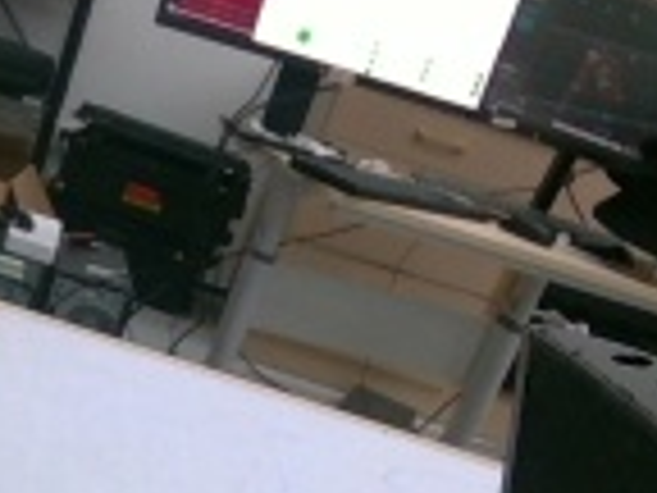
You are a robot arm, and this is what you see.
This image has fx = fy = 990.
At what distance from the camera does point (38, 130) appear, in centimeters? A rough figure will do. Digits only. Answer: 303
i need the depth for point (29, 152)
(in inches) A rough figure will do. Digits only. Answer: 118
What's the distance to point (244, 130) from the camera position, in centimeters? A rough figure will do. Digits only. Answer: 181
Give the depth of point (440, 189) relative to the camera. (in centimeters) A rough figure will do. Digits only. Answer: 193
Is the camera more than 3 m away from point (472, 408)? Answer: Nope.
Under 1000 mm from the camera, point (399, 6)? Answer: Nope.
